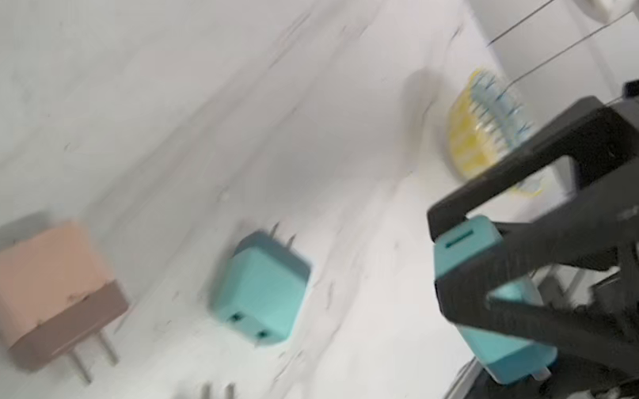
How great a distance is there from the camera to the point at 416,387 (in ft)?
1.210

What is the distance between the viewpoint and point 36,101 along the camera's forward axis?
0.259 meters

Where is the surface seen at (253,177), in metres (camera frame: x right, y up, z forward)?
(-0.040, 0.013, 0.332)

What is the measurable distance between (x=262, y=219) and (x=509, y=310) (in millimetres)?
180

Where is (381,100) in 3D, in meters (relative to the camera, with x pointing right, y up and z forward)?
(0.054, 0.080, 0.450)

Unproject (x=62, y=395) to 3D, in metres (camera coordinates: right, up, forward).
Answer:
(-0.106, -0.076, 0.230)

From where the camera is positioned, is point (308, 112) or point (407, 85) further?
point (407, 85)

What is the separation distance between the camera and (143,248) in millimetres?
272

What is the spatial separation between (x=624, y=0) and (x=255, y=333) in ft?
0.729

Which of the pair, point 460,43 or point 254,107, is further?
point 460,43

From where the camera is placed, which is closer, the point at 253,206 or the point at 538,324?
the point at 538,324

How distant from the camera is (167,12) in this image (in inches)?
12.90

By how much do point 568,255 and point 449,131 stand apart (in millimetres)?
334

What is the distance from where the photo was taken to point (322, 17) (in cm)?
43.2

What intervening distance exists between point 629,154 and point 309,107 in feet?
0.790

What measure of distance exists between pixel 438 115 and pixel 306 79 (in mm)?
167

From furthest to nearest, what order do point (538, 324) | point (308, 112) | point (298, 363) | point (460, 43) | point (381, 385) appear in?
point (460, 43), point (308, 112), point (381, 385), point (298, 363), point (538, 324)

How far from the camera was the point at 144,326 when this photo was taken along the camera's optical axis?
26.0 cm

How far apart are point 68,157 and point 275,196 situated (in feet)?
0.404

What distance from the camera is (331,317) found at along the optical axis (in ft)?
1.112

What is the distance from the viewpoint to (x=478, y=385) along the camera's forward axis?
0.410m

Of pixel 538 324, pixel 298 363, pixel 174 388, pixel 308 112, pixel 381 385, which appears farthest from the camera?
pixel 308 112

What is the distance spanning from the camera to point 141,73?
0.303 m
